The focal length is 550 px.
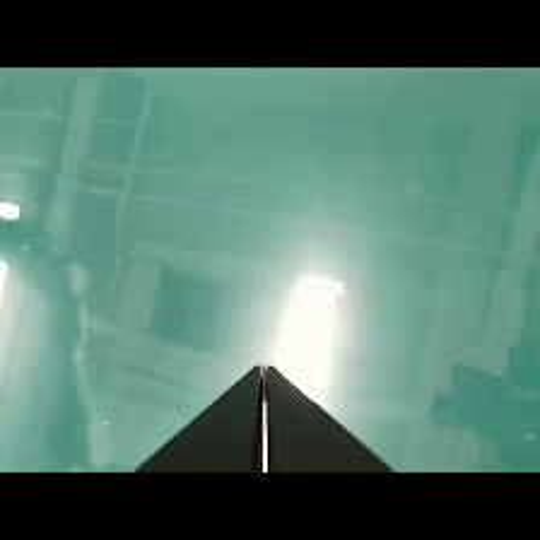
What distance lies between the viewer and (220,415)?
129 mm

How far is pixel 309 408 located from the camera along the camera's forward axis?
133mm

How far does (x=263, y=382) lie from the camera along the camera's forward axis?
15.3cm

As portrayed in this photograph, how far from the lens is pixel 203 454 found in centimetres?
11.0

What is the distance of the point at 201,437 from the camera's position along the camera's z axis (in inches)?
4.63

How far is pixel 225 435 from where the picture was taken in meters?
0.119

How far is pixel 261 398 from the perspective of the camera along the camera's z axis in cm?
14.5

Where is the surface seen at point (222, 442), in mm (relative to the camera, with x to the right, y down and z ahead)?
(-2, 30, 115)

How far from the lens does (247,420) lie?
0.128 metres

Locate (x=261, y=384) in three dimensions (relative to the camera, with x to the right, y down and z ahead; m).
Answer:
(0.007, 0.023, 0.151)

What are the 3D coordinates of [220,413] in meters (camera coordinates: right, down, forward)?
(-0.003, 0.027, 0.131)

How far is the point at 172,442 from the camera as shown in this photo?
4.57 inches
